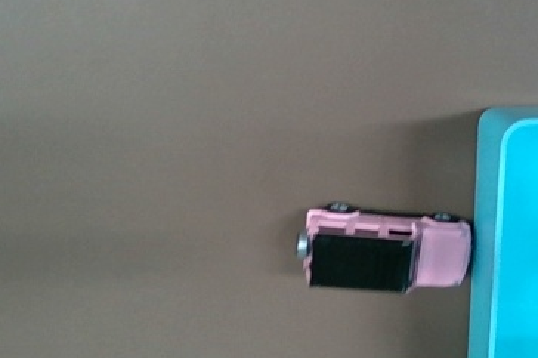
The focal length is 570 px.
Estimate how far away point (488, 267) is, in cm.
37.4
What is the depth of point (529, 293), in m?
0.466
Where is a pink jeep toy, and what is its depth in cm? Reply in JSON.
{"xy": [353, 249], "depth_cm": 40.3}
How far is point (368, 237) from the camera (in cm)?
40.0
